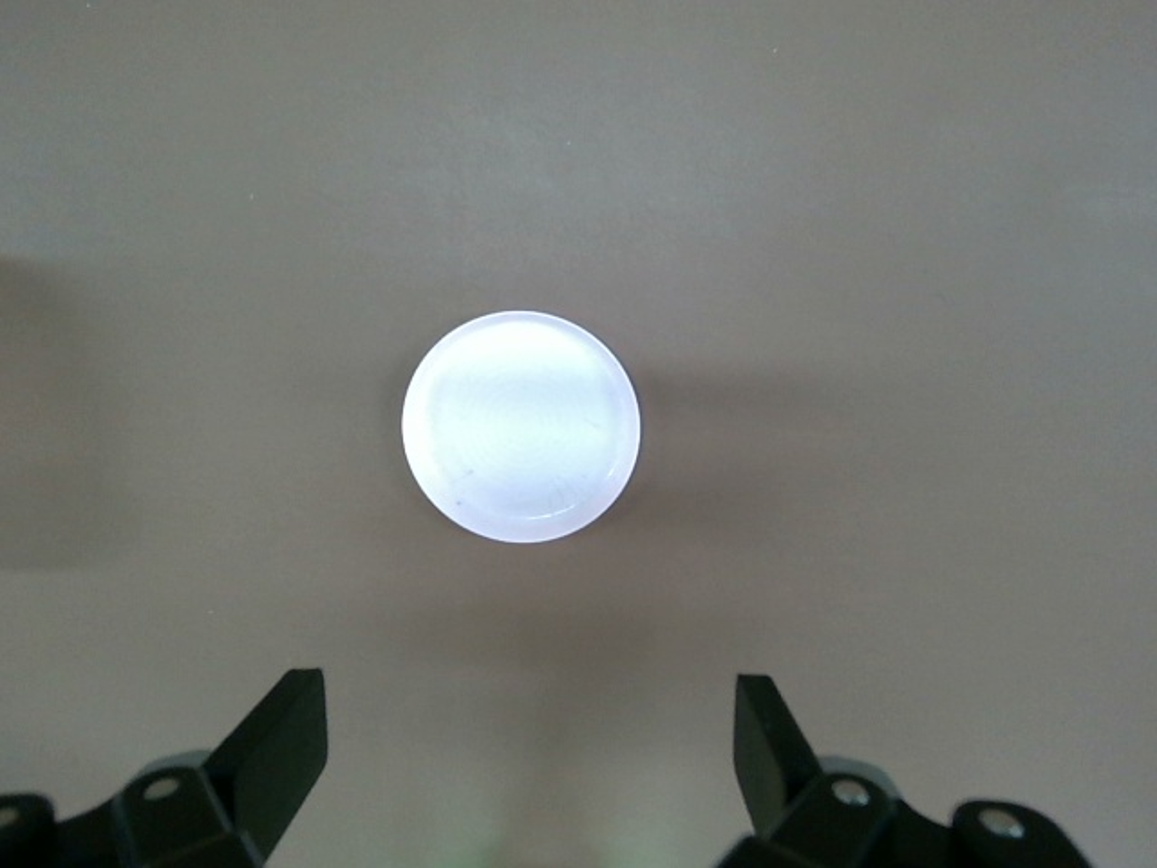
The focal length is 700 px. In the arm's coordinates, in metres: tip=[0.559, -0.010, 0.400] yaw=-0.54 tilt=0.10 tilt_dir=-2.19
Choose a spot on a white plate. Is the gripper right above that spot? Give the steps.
White plate: at (519, 415)
Where the gripper would land: (568, 405)
Gap right in the image ~ -0.039 m
Gap up in the image ~ -0.007 m
Image right, in the arm's axes = (cos(yaw), sin(yaw)) = (cos(-0.54), sin(-0.54)) = (0.858, -0.514)
Image up, in the arm's axes = (-sin(yaw), cos(yaw)) = (0.514, 0.858)
Move = gap right * image right + gap up * image up = -0.039 * (0.858, -0.514) + (-0.007) * (0.514, 0.858) = (-0.037, 0.014) m
Target = tip + move = (0.559, -0.010) + (-0.037, 0.014) = (0.522, 0.004) m
Distance to move = sqrt((-0.037)**2 + 0.014**2) = 0.040 m
Lined up (within 0.02 m)? 0.040 >= 0.02, so no
